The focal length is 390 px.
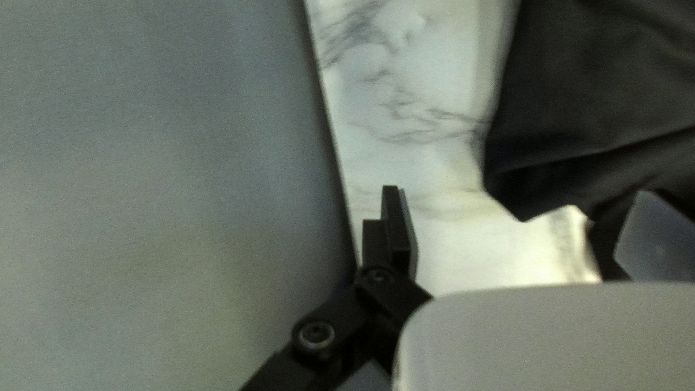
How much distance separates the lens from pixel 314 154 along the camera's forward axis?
0.38m

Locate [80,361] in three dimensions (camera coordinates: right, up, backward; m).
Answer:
(-0.164, -0.096, -0.239)

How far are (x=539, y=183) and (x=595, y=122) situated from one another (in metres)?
0.05

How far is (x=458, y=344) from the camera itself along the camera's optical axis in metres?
0.07

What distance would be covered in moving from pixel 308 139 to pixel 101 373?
0.24 metres

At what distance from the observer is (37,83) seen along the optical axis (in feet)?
0.67

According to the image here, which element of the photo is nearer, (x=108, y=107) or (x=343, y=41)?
(x=108, y=107)

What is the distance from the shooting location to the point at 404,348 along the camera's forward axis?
7.1cm

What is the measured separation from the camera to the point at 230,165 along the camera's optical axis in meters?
0.31

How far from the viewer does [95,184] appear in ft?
0.77

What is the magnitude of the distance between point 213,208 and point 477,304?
0.26 meters

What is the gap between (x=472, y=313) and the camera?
0.07 metres

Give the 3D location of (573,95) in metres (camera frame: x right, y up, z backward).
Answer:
(0.132, 0.064, -0.230)

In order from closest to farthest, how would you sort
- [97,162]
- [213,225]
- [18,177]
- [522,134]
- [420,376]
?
[420,376], [18,177], [97,162], [522,134], [213,225]

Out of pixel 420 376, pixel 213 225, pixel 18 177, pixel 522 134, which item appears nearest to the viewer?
pixel 420 376

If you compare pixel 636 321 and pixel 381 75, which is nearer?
pixel 636 321

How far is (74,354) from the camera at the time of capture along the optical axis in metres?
0.23

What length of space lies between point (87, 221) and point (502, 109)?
27.2 cm

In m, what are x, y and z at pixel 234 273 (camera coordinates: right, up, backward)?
(-0.096, -0.057, -0.328)

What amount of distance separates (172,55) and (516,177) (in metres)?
0.25

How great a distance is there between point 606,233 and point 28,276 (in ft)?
1.16

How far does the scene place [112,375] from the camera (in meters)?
0.26

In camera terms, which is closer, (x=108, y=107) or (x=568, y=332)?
(x=568, y=332)
